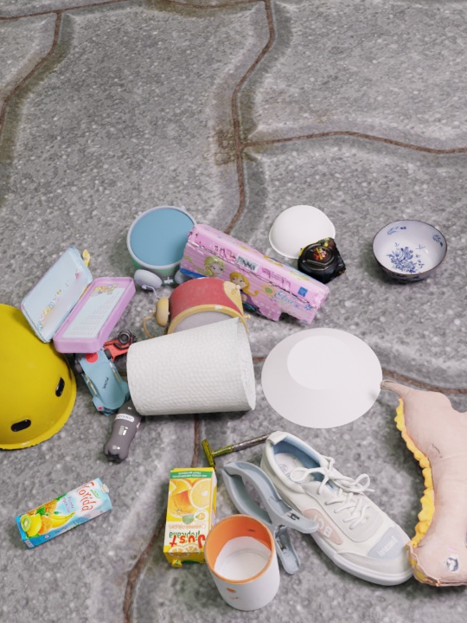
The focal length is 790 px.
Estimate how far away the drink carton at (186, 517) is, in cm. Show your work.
Endpoints: (189, 467), (179, 567)
Physical size ≈ 13.0 cm
Size in the image = sqrt((189 - 179)^2 + (567 - 467)^2) = 100 px
Distance = focal length * physical size / size in the image = 790 * 13.0 / 100 = 102.7 cm
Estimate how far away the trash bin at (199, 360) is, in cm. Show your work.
Endpoints: (126, 366), (254, 366)
Physical size ≈ 18.1 cm
Size in the image = 254 - 126 = 128 px
Distance = focal length * physical size / size in the image = 790 * 18.1 / 128 = 111.7 cm
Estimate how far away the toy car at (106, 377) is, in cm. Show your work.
Endpoints: (90, 353), (114, 412)
Physical size ≈ 9.4 cm
Size in the image = sqrt((114 - 90)^2 + (412 - 353)^2) = 64 px
Distance = focal length * physical size / size in the image = 790 * 9.4 / 64 = 116.0 cm
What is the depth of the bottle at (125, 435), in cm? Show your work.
Endpoints: (131, 400), (110, 461)
Physical size ≈ 9.3 cm
Size in the image = sqrt((131 - 110)^2 + (461 - 400)^2) = 65 px
Distance = focal length * physical size / size in the image = 790 * 9.3 / 65 = 113.0 cm
